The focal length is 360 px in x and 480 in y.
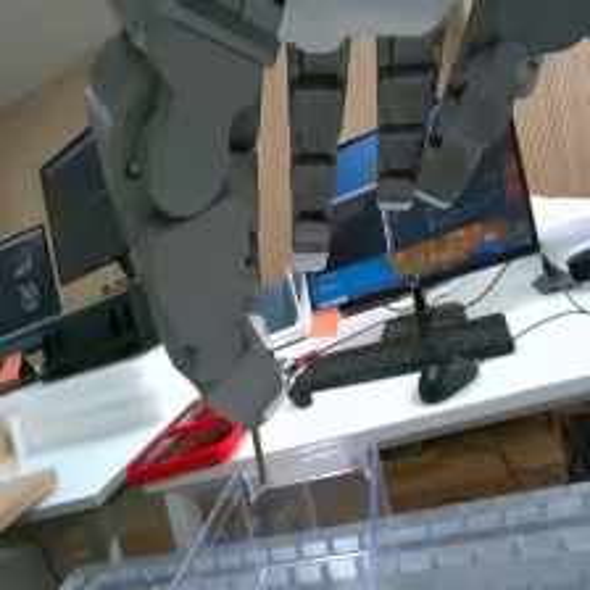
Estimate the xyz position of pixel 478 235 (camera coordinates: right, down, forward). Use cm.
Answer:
(41.3, -10.0, 82.8)

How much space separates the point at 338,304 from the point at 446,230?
29.9 centimetres

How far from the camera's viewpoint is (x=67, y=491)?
724 mm

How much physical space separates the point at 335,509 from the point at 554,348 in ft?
1.658

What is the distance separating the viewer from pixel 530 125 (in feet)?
6.858

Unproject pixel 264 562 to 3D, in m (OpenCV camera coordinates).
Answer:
(-0.026, 0.152, 0.269)

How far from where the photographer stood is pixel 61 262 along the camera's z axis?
1232 millimetres

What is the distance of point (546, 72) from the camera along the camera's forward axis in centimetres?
204.9

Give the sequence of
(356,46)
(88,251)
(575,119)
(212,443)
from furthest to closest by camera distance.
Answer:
(356,46)
(575,119)
(88,251)
(212,443)

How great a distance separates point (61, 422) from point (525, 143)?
2.475 meters

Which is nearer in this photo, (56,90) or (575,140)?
(575,140)

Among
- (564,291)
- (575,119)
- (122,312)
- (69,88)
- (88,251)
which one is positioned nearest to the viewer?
(564,291)

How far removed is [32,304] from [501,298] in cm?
147.8

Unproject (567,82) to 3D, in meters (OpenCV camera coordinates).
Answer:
(1.528, -0.903, 2.037)

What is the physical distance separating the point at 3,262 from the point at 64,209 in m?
0.288

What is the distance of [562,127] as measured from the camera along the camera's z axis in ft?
6.773

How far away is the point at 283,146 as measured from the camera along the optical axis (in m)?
2.632

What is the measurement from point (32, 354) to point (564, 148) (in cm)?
274.7

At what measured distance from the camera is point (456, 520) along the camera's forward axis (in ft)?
0.829

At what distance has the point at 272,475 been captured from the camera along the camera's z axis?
263mm

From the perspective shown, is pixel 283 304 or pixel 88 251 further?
pixel 283 304

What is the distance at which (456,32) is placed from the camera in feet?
7.396

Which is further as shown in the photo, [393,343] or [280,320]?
[280,320]
